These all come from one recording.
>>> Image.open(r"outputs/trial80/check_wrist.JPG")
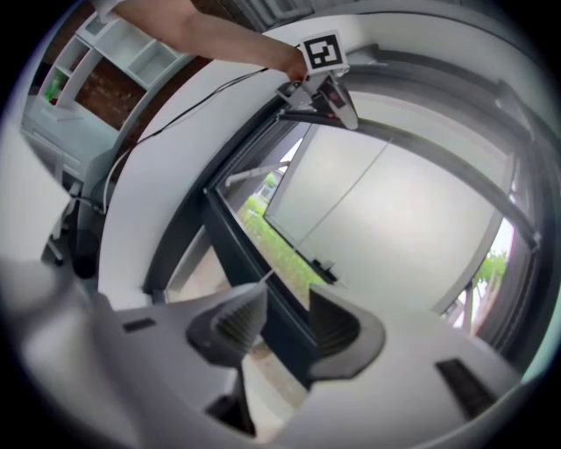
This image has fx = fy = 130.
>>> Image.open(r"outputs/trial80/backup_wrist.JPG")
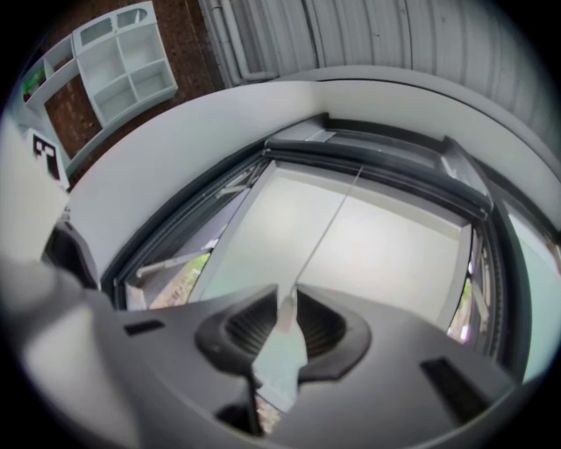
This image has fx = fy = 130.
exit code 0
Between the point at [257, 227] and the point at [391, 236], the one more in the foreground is the point at [391, 236].
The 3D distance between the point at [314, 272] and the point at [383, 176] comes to 35.0 cm.
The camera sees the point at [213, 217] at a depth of 50.7 cm.
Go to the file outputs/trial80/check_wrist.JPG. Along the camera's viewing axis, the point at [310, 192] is 55.9 cm out.
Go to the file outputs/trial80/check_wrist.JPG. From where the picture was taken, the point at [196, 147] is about 37.4 cm away.
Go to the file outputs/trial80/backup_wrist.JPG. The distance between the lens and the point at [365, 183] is 37.3 cm.
